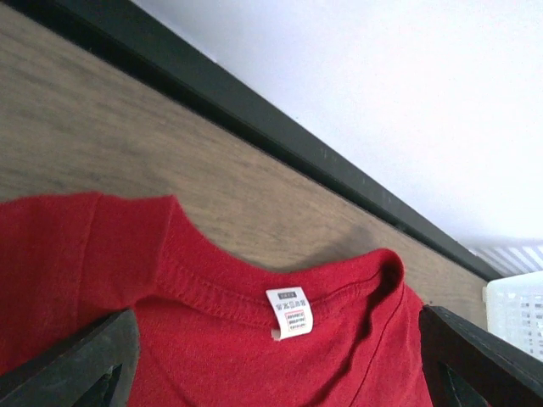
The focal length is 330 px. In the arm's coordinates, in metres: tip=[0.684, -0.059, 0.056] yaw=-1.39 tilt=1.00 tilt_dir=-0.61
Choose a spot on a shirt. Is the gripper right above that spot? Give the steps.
Shirt: at (86, 256)
Spot straight below the gripper: (212, 318)
Gap right in the image ≈ -0.043 m
Gap up in the image ≈ 0.020 m
Image right, in the arm's axes = (cos(yaw), sin(yaw)) = (cos(-1.39), sin(-1.39)) = (0.180, -0.984)
Image up, in the arm's axes = (-sin(yaw), cos(yaw)) = (0.984, 0.180)
Move = gap right × image right + gap up × image up = -0.043 × (0.180, -0.984) + 0.020 × (0.984, 0.180) = (0.012, 0.046) m
Goal = tip + move = (0.684, -0.059) + (0.012, 0.046) = (0.696, -0.013) m
Distance to move = √(0.012² + 0.046²) = 0.048 m
Lined up (within 0.02 m)? 0.048 ≥ 0.02, so no
